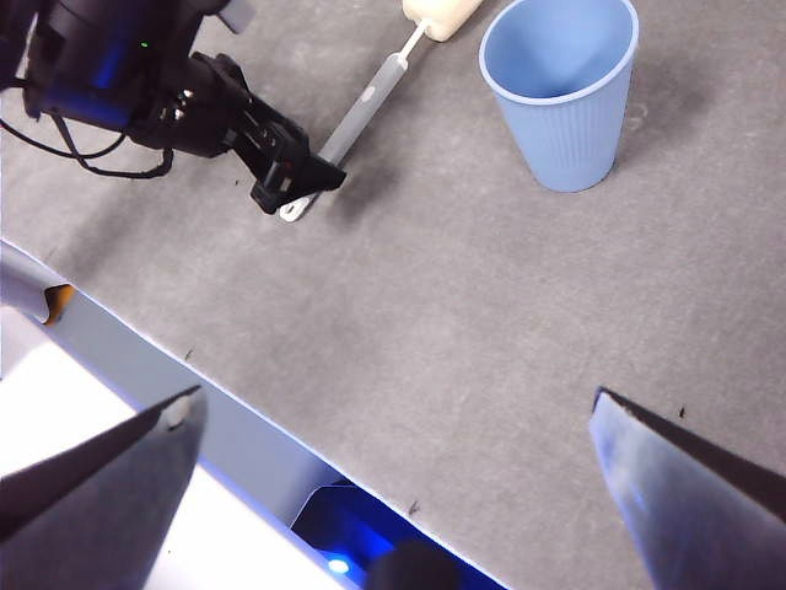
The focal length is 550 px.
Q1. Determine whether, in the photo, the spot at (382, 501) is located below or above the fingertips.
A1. below

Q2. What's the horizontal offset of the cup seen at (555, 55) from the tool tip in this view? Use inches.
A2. right: 3.5

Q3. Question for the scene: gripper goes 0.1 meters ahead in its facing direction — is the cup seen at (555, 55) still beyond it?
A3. yep

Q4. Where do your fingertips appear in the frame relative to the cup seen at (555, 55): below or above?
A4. below

